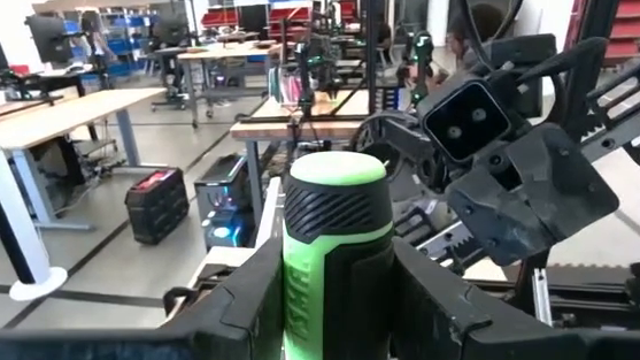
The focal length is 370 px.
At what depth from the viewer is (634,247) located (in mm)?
2360

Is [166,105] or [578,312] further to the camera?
[166,105]

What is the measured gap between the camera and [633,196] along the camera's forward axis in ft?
9.598

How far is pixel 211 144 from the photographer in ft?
13.214

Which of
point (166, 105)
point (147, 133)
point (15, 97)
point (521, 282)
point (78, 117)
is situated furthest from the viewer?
point (166, 105)

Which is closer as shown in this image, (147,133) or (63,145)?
(63,145)

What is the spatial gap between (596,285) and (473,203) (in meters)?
0.828

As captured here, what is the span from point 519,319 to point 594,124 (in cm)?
21.0

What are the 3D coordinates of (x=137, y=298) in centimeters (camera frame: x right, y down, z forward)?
(-100.8, 65.3, 198.3)

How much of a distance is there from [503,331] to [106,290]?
2.429m

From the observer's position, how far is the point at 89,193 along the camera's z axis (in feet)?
10.518

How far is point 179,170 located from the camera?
2695 mm

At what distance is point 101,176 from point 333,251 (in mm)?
3995

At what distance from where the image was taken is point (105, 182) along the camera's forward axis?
3.428 m

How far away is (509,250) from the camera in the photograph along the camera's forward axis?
0.221m

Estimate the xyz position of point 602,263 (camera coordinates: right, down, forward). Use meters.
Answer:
(1.668, 0.497, 2.230)

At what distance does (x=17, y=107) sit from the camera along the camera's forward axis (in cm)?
283.2

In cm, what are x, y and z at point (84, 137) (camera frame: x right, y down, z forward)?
(-241.7, -43.7, 370.7)

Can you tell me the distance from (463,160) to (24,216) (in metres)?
2.431

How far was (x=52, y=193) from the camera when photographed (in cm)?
288.0

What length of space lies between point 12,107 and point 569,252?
4.117m

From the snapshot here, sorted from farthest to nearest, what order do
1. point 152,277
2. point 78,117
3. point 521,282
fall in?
point 78,117
point 152,277
point 521,282

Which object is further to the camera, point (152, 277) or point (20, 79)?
point (20, 79)
